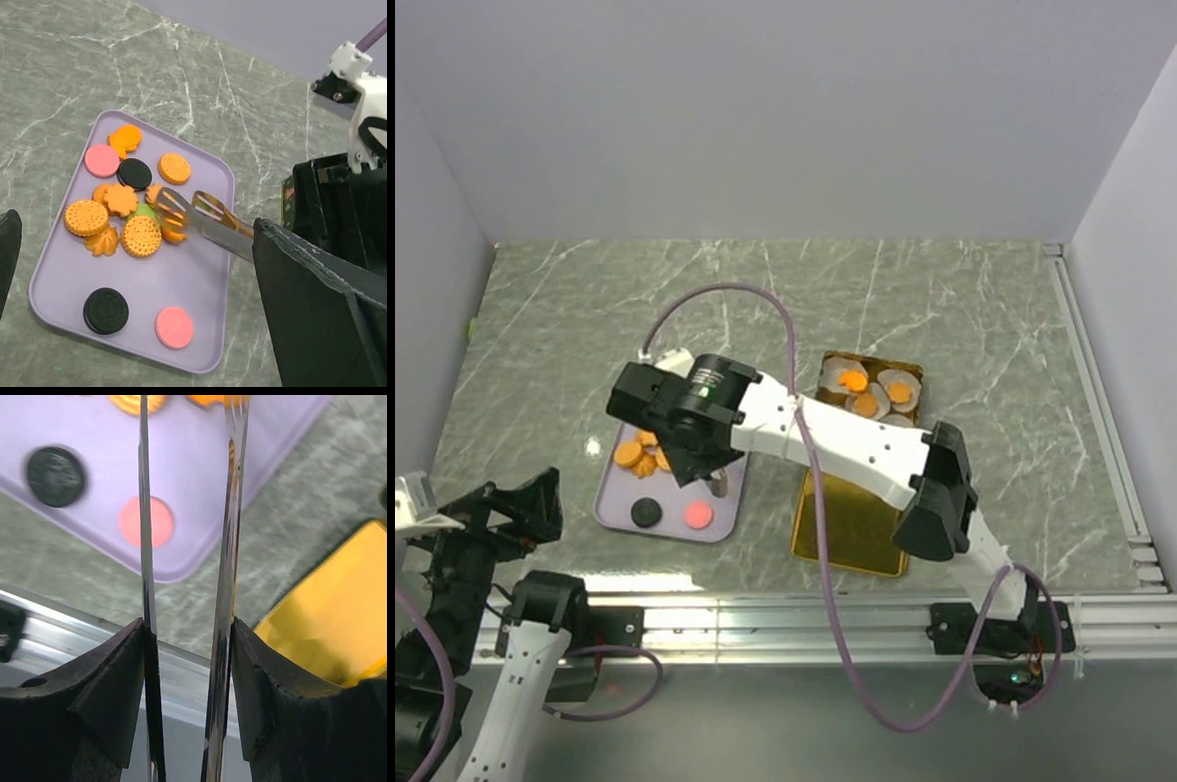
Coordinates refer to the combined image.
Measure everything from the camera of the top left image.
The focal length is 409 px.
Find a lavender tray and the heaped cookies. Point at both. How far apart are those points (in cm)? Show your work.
Lavender tray: pixel (59, 278), depth ≈ 42.0 cm
Heaped cookies: pixel (122, 199), depth ≈ 47.9 cm
Difference in the image plane ≈ 10.0 cm
Depth difference = 47.9 − 42.0 = 5.9 cm
Distance = √(difference in the image plane² + depth difference²) = √(10.0² + 5.9²) = 11.6 cm
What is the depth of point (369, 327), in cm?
7.1
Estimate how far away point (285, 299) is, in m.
0.114
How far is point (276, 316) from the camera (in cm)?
12.2
